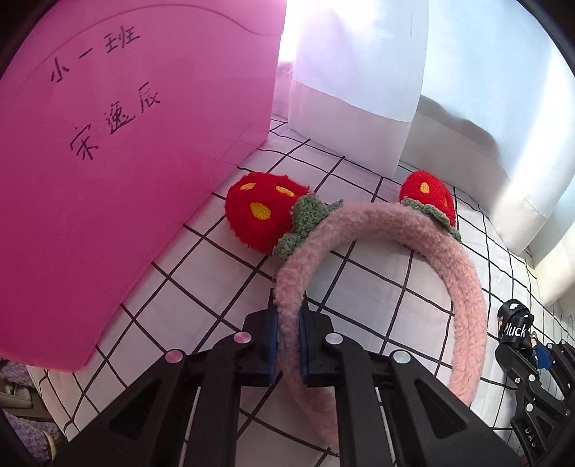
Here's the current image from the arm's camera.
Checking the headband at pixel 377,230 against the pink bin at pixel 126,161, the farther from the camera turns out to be the headband.
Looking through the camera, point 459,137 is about sixteen centimetres away.
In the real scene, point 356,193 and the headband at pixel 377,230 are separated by five centimetres, point to point.
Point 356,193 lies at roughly seventeen centimetres from the camera.
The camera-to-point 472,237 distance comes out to fifteen centimetres.
